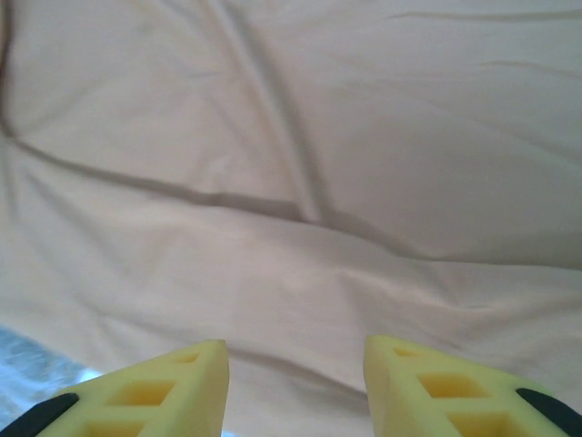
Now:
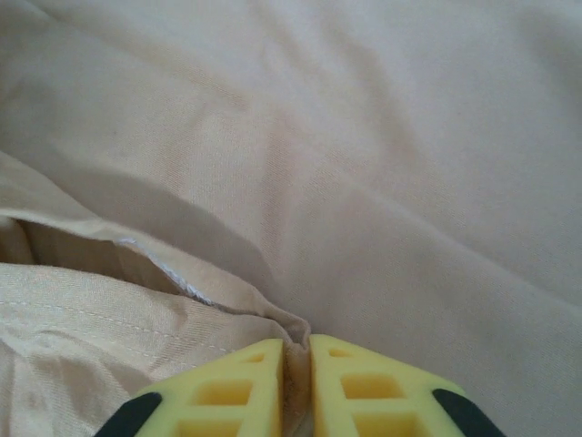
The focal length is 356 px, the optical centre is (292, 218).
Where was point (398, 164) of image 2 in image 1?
[61, 101]
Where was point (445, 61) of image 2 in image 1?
[81, 45]
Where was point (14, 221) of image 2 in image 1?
out of view
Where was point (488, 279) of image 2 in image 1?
[100, 148]
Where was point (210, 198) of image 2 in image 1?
out of view
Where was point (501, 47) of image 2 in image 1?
[107, 33]
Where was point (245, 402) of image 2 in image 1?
on the gripper
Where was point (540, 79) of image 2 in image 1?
[124, 48]
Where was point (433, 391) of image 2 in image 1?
on the gripper
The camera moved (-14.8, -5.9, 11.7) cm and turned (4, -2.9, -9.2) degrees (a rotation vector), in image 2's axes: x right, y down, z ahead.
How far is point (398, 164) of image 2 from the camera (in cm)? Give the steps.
Same point in image 1: (61, 101)
Lens distortion: small
Corrected for the turn = (61, 101) rotated by (-4, 2.9, 9.2) degrees = (109, 99)
Shift in x = 109 - 398 = -289 px
Pixels from centre = 109 - 292 = -183 px
Depth = (focal length * move right - pixels from centre * move ahead) / shift = (356 * (-14.8) - (-183) * 11.7) / (-289) = (-5268.8 - (-2141.1)) / (-289) = -3127.7 / (-289) = 10.8 cm
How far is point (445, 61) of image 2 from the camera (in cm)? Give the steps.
Same point in image 1: (81, 45)
Lens distortion: small
Corrected for the turn = (81, 45) rotated by (-4, 2.9, 9.2) degrees = (137, 51)
Shift in x = 137 - 445 = -308 px
Pixels from centre = 137 - 292 = -155 px
Depth = (focal length * move right - pixels from centre * move ahead) / shift = (356 * (-14.8) - (-155) * 11.7) / (-308) = (-5268.8 - (-1813.5)) / (-308) = -3455.3 / (-308) = 11.2 cm
